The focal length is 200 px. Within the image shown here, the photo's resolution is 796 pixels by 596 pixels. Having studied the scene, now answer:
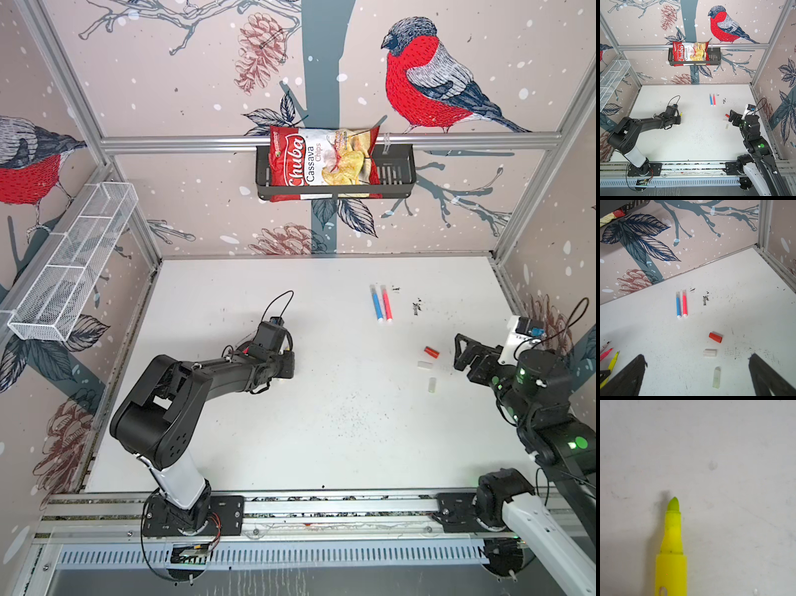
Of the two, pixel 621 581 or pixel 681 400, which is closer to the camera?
pixel 621 581

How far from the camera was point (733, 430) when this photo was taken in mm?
131

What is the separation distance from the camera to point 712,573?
0.106 m

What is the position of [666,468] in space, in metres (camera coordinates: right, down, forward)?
(-0.018, -0.015, 0.112)

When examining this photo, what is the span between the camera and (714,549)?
0.109 meters

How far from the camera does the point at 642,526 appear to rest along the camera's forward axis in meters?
0.100

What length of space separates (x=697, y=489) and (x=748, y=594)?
59 mm

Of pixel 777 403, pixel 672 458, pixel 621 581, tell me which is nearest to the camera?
pixel 621 581

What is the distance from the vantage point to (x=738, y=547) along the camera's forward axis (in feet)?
0.374

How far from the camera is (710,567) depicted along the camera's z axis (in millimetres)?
106

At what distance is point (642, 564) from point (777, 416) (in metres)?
0.118

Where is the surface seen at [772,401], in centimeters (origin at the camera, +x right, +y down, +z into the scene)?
(4.5, -5.6, 14.6)

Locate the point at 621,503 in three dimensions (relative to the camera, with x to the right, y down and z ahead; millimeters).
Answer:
(-39, 3, 99)

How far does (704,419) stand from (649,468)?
0.141 ft

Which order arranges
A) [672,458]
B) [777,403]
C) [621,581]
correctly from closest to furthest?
[621,581], [672,458], [777,403]

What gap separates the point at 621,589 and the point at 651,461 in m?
0.063

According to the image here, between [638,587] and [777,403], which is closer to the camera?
[638,587]

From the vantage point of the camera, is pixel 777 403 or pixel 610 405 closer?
pixel 610 405

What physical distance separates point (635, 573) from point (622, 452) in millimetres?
58

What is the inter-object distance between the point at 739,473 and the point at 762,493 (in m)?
0.018

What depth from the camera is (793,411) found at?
0.489 ft

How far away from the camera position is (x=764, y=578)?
0.114m

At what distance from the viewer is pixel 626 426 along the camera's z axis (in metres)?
0.110
